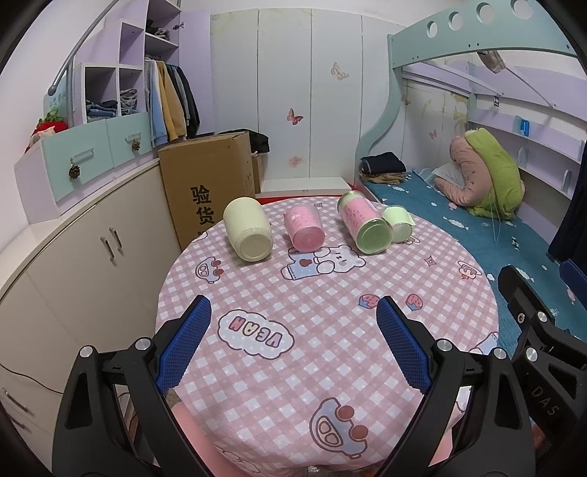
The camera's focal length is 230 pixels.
Measure the straight-line distance from the spot at pixel (x=420, y=194) to the spot at pixel (x=360, y=64). Report lengths in metres. Digits only.
1.08
Measure the straight-line distance from the spot at pixel (x=206, y=82) to the spot at pixel (x=388, y=289). Report lengths in metres. Digits only.
1.72
Measure the straight-line distance from the spot at pixel (x=303, y=156) to the spot at pixel (x=414, y=184). Report lengths in metres. Digits only.
0.88
Is it the spot at pixel (x=303, y=156) or the spot at pixel (x=420, y=194) that's closer to the camera?
spot at pixel (x=420, y=194)
Looking at this photo, is the spot at pixel (x=414, y=184) farther from the camera than the spot at pixel (x=206, y=82)? Return a boolean.
True
the depth at the spot at pixel (x=388, y=289), in metres? Digits only.
0.30
For the spot at pixel (x=360, y=64) and the spot at pixel (x=323, y=352), whose distance to the camera is larger?
spot at pixel (x=360, y=64)
